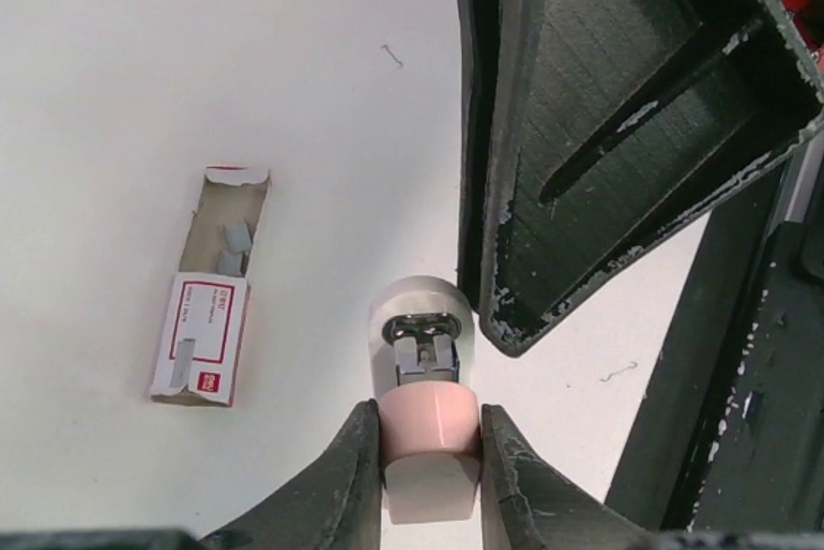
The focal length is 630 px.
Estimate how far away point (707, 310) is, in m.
0.347
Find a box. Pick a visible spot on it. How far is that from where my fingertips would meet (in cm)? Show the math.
Where the fingertips would meet: pixel (434, 420), depth: about 14.9 cm
Box: pixel (203, 322), depth: about 31.8 cm
Forward = object depth - fingertip depth = 31.8 - 14.9 = 16.9 cm
Right of the fingertips: about -11.9 cm
Down from the fingertips: about -2.9 cm
Total distance = sqrt(forward^2 + right^2 + down^2) = sqrt(16.9^2 + (-11.9)^2 + (-2.9)^2) = 20.9 cm
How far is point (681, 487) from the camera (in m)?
0.313
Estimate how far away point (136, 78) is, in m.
0.389
